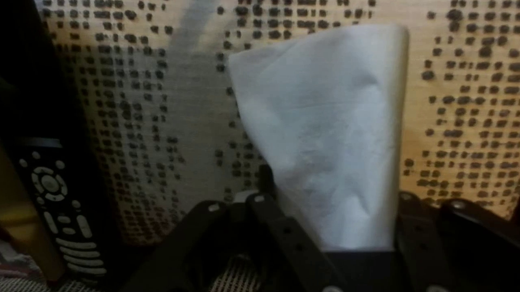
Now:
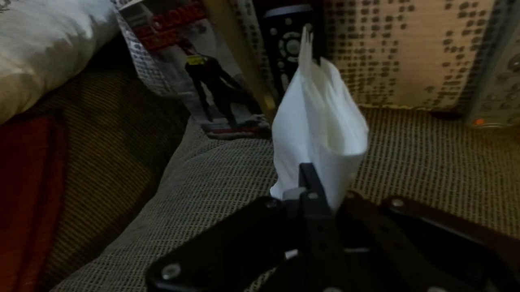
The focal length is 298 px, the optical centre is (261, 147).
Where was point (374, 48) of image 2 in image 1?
[153, 192]
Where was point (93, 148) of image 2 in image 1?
out of view
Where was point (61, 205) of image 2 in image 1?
out of view
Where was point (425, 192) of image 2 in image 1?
out of view
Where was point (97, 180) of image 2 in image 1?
out of view
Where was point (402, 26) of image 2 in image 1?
[176, 176]
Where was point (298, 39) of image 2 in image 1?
[52, 176]
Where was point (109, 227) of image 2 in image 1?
out of view
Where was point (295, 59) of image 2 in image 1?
[54, 198]
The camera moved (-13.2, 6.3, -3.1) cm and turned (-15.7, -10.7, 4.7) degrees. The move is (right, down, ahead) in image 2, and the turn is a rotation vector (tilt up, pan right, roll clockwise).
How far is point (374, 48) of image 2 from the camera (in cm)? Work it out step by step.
In image 1: (153, 192)
Lens distortion: small
Without the rotation = (153, 192) rotated by (15.7, 10.7, -4.7) degrees = (214, 116)
Disparity in x = 214 − 374 = -160 px
Pixels from centre = 214 − 261 = -47 px
Depth = (focal length × move right − pixels from centre × move ahead) / disparity = (298 × (-13.2) − (-47) × (-3.1)) / (-160) = (-3933.6 − 145.7) / (-160) = -4079.3 / (-160) = 25.5 cm
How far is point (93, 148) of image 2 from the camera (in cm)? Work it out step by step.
In image 1: out of view, so can't triangulate
Depth ≈ 40.1 cm
